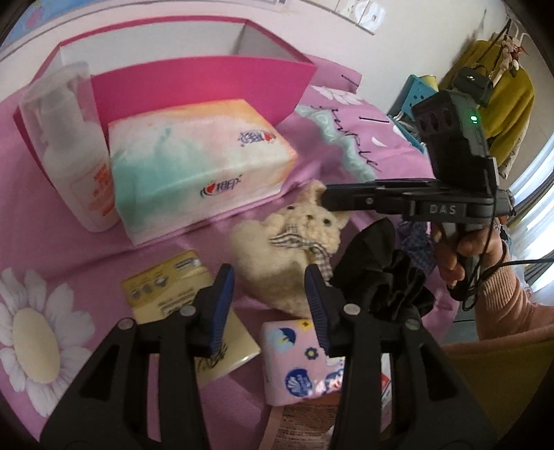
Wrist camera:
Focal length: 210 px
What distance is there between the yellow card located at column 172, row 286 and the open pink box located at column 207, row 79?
151 millimetres

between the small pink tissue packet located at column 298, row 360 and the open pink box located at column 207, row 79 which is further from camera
the open pink box

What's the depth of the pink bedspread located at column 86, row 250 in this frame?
110 millimetres

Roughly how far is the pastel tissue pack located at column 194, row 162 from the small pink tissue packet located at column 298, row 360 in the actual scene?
127 millimetres

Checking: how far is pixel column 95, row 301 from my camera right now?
99 millimetres

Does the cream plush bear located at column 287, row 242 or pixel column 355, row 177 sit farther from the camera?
pixel column 355, row 177

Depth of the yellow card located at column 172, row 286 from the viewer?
102 millimetres

